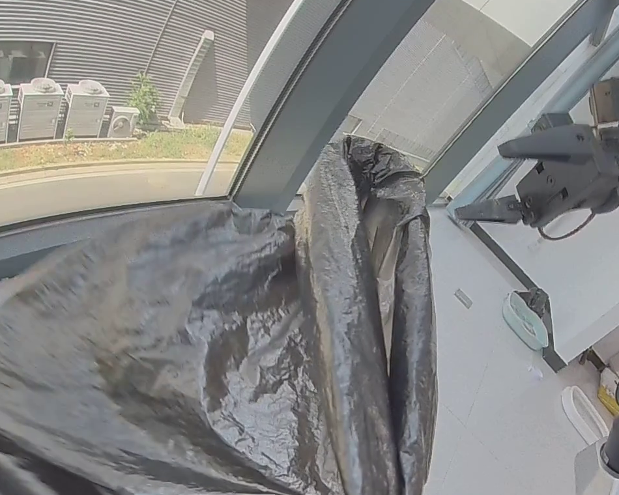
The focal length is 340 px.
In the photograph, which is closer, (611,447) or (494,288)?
(611,447)

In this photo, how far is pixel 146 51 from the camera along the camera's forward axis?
0.609 m

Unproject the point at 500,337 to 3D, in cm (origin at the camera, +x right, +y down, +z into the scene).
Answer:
(99.4, 44.5, 154.6)

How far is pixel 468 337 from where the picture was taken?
1.345m

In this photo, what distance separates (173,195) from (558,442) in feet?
5.768

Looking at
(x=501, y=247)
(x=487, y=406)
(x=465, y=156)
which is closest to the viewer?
(x=487, y=406)

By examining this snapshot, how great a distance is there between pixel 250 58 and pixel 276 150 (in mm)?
258

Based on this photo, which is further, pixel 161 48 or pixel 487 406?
pixel 487 406

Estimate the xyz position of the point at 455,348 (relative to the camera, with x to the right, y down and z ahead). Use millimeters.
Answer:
(571, 388, 1205)

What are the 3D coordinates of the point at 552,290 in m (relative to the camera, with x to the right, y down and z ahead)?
(1.895, 0.264, 2.225)

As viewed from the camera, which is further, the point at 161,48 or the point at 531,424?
the point at 531,424

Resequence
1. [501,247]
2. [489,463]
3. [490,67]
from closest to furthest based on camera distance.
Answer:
[489,463], [490,67], [501,247]

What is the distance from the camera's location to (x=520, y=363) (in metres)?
1.444

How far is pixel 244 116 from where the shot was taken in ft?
2.972

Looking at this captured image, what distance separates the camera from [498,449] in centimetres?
86.0

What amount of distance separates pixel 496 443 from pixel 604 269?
5.784ft

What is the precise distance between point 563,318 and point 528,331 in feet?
1.625

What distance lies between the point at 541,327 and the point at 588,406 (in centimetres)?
61.0

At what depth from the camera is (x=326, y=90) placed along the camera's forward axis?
84.5 centimetres

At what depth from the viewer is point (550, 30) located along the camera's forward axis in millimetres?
1537

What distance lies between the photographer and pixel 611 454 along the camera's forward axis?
0.280 m

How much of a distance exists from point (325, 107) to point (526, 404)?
1.397 m

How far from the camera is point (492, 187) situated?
99.02 inches
